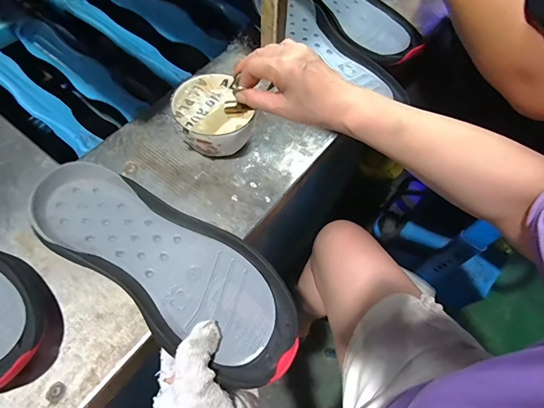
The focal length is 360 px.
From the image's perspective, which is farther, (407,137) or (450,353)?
(450,353)

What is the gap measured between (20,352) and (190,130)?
0.28 metres

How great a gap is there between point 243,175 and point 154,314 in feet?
0.67

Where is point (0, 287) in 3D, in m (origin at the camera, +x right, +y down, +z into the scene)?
(-0.276, 0.085, 0.365)

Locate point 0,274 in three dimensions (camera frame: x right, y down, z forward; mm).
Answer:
(-281, 73, 372)

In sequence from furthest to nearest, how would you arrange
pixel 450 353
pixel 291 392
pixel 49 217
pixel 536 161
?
pixel 291 392
pixel 450 353
pixel 49 217
pixel 536 161

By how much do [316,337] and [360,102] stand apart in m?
0.80

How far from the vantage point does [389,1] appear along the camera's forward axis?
65.8 centimetres

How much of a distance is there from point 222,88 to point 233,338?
30.4 cm

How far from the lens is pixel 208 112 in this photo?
17.38 inches

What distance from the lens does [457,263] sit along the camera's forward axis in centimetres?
78.1

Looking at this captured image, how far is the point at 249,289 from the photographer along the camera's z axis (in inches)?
13.50

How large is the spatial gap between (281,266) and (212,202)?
58.4 cm

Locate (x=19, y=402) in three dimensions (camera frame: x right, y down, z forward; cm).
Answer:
(-23.7, 18.6, 33.6)

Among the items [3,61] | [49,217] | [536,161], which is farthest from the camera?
[3,61]

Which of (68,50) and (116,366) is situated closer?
(116,366)

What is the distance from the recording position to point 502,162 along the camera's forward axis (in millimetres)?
327

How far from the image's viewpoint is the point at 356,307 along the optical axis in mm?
543

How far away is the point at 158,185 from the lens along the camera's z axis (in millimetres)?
455

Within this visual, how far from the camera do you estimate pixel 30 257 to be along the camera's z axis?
40.4 cm

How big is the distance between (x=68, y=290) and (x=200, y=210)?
0.546 feet

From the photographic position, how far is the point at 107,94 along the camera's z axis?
609mm
